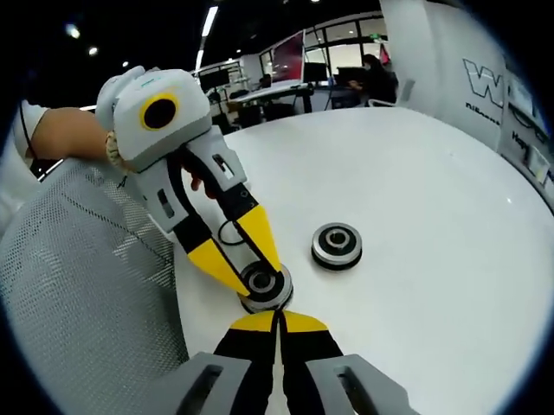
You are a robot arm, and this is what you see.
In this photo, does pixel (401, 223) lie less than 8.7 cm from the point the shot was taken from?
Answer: no
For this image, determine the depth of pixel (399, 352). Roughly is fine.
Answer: 8 cm
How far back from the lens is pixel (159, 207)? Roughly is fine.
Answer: 11 cm
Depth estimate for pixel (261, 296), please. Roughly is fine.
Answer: 12 cm
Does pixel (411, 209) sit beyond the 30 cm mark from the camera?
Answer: no
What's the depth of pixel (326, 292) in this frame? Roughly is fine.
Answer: 13 cm
